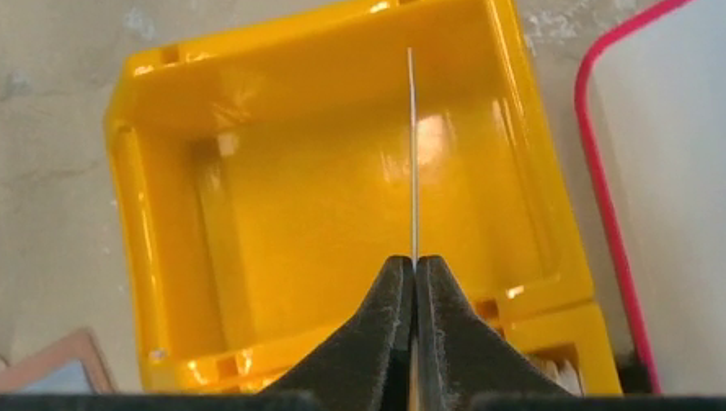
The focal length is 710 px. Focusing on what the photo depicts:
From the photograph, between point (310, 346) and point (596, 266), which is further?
point (596, 266)

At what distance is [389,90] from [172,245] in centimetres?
11.3

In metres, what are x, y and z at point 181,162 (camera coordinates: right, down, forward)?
(-0.080, -0.019, 0.325)

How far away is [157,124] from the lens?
0.30m

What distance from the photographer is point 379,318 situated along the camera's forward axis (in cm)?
10.5

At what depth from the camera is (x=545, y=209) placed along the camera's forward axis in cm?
22.7

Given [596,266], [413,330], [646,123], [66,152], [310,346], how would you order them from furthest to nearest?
[66,152] > [596,266] > [646,123] > [310,346] > [413,330]

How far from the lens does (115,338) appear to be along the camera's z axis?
33.3cm

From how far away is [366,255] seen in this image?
12.32 inches

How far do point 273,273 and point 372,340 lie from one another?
22.8 centimetres

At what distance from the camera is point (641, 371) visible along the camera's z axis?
266 mm

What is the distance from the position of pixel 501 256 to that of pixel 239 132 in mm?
132

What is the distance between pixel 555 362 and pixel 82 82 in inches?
10.28

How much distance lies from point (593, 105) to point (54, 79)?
25.6cm

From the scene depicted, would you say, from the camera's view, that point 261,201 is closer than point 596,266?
No

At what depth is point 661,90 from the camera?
25.1cm

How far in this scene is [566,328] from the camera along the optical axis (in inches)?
8.52

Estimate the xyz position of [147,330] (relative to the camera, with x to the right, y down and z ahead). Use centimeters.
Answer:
(-8.3, 4.9, 28.4)

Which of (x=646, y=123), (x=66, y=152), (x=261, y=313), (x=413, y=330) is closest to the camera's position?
(x=413, y=330)

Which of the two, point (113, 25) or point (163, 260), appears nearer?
point (163, 260)

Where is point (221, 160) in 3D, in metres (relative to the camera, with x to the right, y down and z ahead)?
(-0.064, -0.021, 0.332)

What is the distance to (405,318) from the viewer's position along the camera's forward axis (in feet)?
0.35

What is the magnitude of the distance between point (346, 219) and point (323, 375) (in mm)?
233
